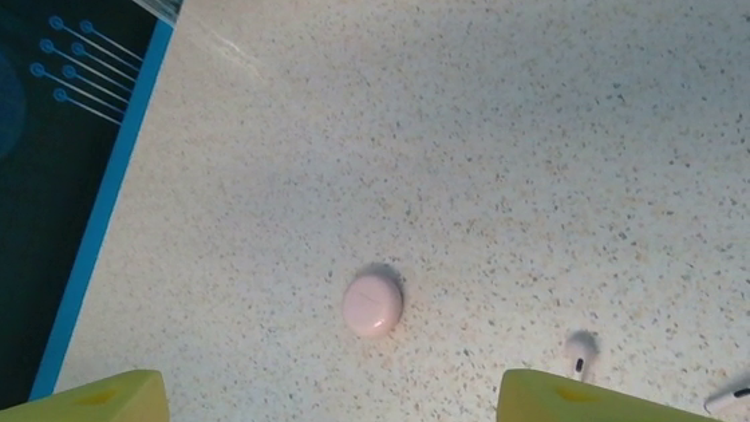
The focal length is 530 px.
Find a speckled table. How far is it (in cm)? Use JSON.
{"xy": [456, 75], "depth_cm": 43.7}
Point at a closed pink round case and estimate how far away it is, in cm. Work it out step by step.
Pixel: (374, 306)
Edges: (372, 275), (372, 336)
Apparent size = 336 - 275 = 61 px
Real size ~ 4.5 cm
Distance from the camera = focal length * real size / apparent size = 530 * 4.5 / 61 = 39.1 cm
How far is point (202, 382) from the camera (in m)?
0.496
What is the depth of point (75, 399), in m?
0.078
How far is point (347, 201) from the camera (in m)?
0.463
